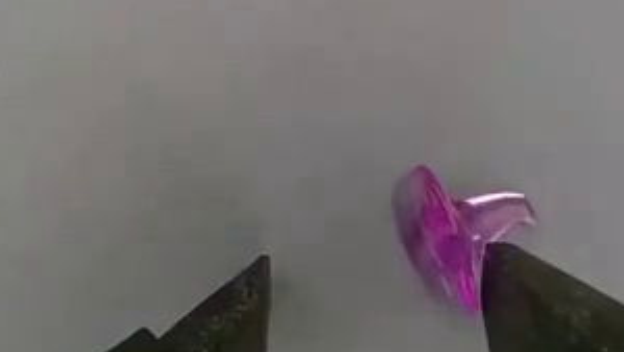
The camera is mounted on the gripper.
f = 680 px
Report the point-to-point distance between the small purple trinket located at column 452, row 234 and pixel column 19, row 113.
7.1 cm
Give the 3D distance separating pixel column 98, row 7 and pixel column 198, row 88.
2.0 cm
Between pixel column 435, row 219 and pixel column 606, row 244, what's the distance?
3.2 cm
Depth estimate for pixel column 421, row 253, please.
11.2 cm
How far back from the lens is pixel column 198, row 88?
10.6 cm
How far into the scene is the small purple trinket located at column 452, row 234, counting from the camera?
11.2 cm
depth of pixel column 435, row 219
11.2 cm
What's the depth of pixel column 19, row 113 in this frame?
10.2 cm
